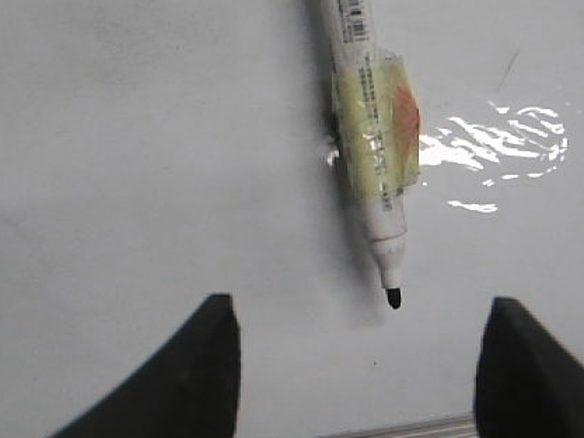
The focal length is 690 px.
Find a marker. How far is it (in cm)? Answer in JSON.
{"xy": [373, 98], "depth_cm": 21.3}
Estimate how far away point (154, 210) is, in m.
0.238
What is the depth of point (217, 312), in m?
0.102
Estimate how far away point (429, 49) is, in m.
0.243
